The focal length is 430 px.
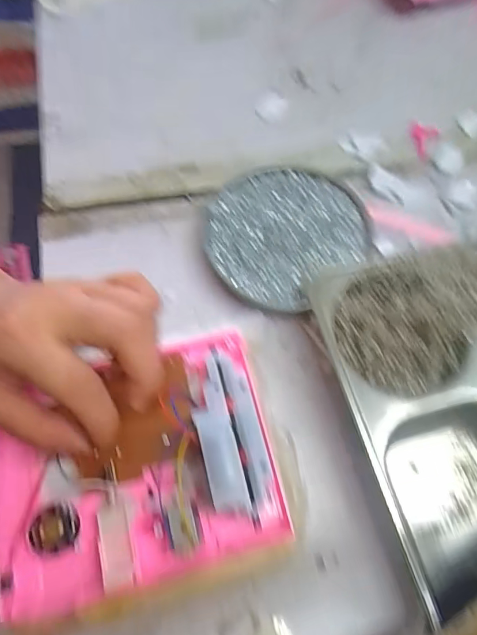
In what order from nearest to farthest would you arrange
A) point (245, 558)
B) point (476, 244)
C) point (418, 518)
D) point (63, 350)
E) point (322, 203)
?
point (63, 350) → point (245, 558) → point (418, 518) → point (476, 244) → point (322, 203)

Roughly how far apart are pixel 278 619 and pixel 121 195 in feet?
1.124

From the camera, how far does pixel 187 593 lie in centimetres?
24.1

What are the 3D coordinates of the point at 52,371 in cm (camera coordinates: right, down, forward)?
(-8.8, 2.5, 20.5)

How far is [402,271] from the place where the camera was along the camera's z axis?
32.1 cm

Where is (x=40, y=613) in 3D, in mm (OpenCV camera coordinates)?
(-105, 157, 226)

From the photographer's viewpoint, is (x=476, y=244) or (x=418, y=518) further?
(x=476, y=244)

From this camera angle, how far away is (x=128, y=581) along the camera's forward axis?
0.234 meters

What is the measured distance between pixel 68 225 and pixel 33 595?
27.4 cm

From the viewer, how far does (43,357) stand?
204 millimetres

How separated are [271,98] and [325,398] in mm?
301

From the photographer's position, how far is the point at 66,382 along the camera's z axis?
0.208 m

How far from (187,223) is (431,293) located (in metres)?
0.208

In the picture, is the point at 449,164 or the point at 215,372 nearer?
the point at 215,372

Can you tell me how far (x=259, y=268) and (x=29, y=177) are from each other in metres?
1.224

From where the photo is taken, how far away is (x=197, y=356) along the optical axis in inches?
11.27

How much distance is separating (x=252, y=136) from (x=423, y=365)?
26.9 centimetres

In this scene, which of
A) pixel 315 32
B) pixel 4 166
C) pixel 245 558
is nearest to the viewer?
pixel 245 558

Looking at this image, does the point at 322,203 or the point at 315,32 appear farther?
the point at 315,32

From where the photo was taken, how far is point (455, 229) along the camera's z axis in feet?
1.288

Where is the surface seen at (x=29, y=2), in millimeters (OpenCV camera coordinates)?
(-436, -656, 937)

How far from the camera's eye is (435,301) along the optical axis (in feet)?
0.971

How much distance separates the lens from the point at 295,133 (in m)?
0.419
